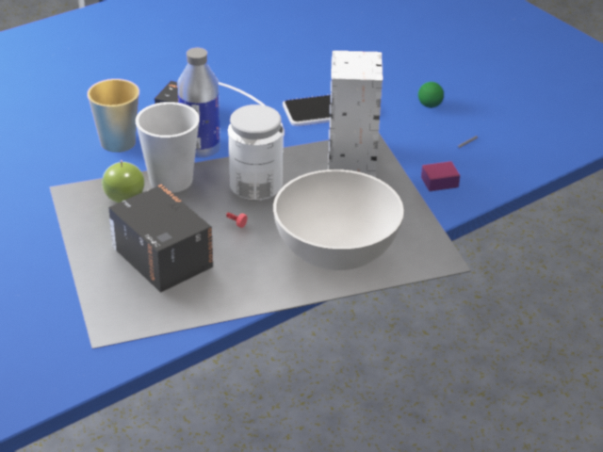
[request] Is the spot at 165,81 further away from the camera than the box seen at 161,237? Return a boolean.
[reply] true
[request] For this image, determine the depth of the spot at 153,310. Reply in plain English.
[reply] The spot at 153,310 is at a depth of 1.53 meters.
[request] Roughly how far is the spot at 165,81 from the spot at 415,323 in the actual scene? Reply in plain English.
[reply] The vector from the spot at 165,81 to the spot at 415,323 has a length of 1.10 meters.
[request] Depth to the bottle seen at 202,101, please. Reply in plain English.
[reply] The bottle seen at 202,101 lies at roughly 1.74 meters from the camera.
[request] Estimate the camera's range to the cup seen at 169,151. Reply in plain English.
[reply] Along the camera's viewing axis, the cup seen at 169,151 is 1.67 meters out.
[request] Measure the straight-line distance from the bottle seen at 202,101 to the box seen at 161,237. Reply in plain English.
[reply] Taking depth into account, the bottle seen at 202,101 and the box seen at 161,237 are 0.29 meters apart.
[request] Measure how far the cup seen at 169,151 and the jar seen at 255,153 are from each other. Reply in plain English.
[reply] A straight line from the cup seen at 169,151 to the jar seen at 255,153 would be 0.12 meters long.
[request] What distance is the spot at 145,132 from the camera at? Reply in plain English.
[reply] Relative to the camera, the spot at 145,132 sits at a depth of 1.66 meters.
